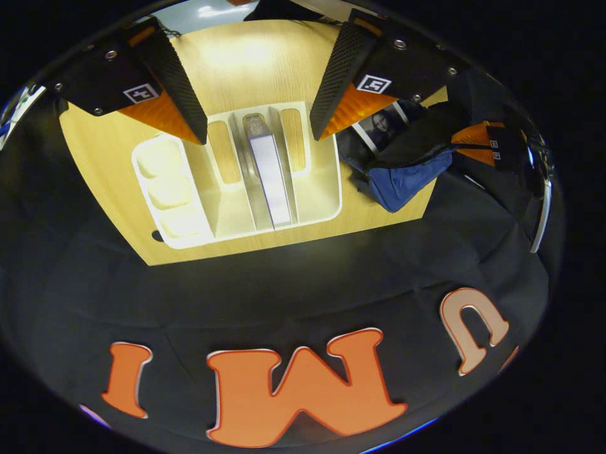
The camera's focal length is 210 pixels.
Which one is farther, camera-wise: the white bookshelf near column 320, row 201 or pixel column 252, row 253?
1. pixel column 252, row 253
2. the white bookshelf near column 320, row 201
1. pixel column 252, row 253
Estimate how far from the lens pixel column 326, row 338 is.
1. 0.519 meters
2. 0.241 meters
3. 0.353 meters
3. 0.353 meters
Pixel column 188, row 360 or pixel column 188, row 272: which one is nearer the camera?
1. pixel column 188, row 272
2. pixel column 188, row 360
2. pixel column 188, row 360
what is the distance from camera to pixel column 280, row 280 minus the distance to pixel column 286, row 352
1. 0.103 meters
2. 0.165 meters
2. 0.165 meters
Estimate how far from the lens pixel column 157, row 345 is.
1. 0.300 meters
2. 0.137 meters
1. 0.300 meters
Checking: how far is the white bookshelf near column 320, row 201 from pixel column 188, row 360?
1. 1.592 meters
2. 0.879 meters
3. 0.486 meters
3. 0.486 meters
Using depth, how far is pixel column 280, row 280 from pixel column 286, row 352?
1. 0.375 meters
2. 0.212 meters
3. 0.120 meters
2. 0.212 meters
